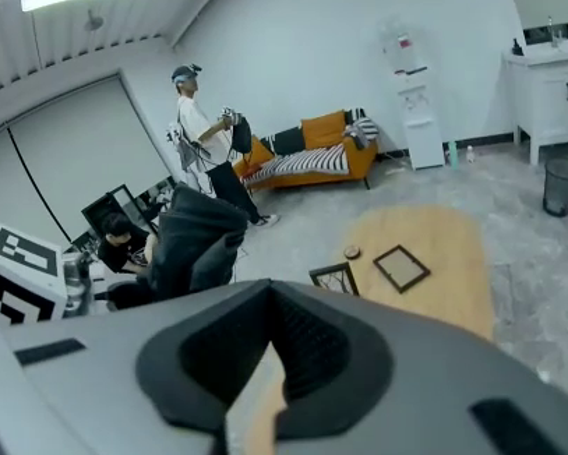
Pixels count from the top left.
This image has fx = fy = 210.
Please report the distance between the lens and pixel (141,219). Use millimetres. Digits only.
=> 2359
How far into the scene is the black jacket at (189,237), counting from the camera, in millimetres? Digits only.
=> 163
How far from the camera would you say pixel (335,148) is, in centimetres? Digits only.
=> 189.3
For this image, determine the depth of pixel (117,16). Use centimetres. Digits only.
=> 117.9
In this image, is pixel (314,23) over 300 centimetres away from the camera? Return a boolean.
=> false
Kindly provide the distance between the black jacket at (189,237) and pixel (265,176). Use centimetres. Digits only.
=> 224.5
